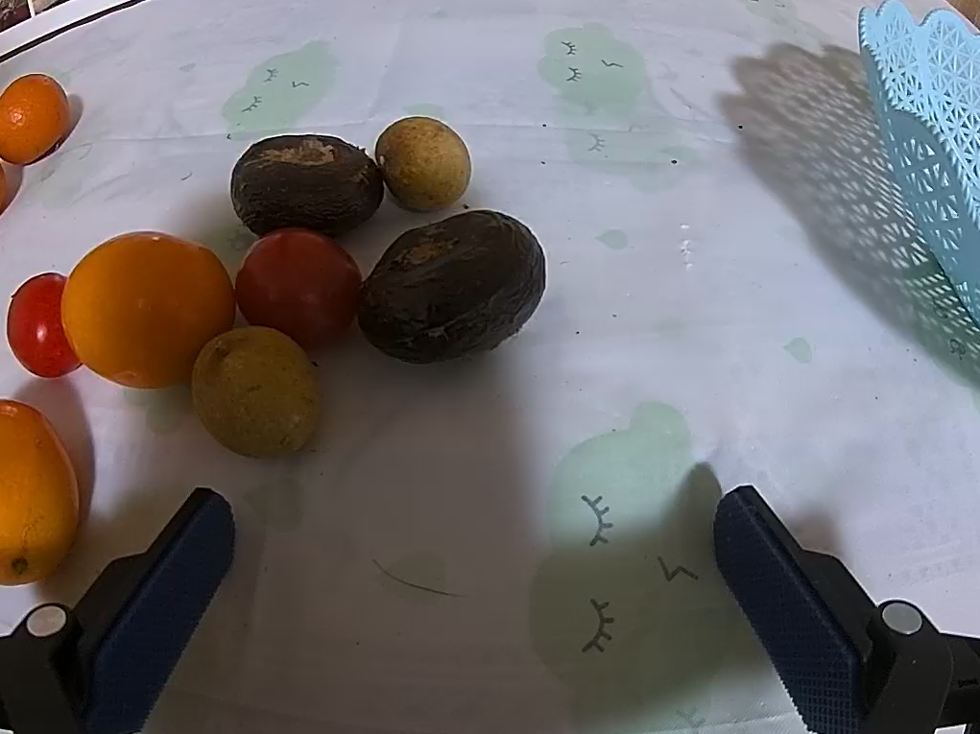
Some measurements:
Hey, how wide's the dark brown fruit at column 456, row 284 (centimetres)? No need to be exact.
4 centimetres.
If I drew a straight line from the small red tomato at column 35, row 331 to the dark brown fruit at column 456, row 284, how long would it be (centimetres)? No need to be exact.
11 centimetres.
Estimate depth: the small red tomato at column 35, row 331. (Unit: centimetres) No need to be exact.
12 centimetres.
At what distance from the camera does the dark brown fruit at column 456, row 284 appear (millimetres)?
115 millimetres.
